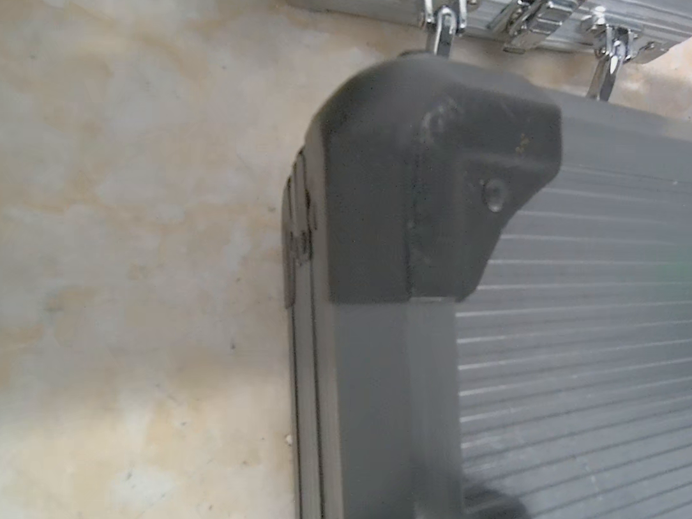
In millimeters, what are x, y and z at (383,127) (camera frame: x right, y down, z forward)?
(7, -20, 71)

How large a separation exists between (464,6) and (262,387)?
0.493 feet

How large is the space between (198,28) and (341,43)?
0.05 meters

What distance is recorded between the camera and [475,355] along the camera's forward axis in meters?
0.08

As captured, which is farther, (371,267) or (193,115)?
(193,115)

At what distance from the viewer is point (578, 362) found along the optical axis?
0.306ft

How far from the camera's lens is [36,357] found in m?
0.14

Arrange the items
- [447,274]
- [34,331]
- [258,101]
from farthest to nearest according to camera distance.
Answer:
[258,101] → [34,331] → [447,274]

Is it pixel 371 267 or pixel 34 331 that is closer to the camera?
pixel 371 267

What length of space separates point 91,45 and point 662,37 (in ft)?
0.77

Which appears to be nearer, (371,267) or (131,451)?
(371,267)

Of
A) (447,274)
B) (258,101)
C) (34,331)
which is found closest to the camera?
(447,274)

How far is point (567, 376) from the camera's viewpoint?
92 mm

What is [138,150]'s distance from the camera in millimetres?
155

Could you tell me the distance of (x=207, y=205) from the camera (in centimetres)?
16.0

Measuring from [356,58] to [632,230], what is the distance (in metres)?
0.12

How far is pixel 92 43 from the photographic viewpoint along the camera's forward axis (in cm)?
15.4

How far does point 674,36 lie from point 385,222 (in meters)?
0.21

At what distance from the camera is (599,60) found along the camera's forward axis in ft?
0.64

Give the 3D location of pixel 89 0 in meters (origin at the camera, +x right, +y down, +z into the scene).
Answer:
(-0.078, -0.075, 0.155)

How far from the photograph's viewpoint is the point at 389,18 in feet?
0.58

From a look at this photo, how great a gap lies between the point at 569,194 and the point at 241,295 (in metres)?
0.11

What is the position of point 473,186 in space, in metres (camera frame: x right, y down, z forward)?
(0.023, -0.012, 0.073)
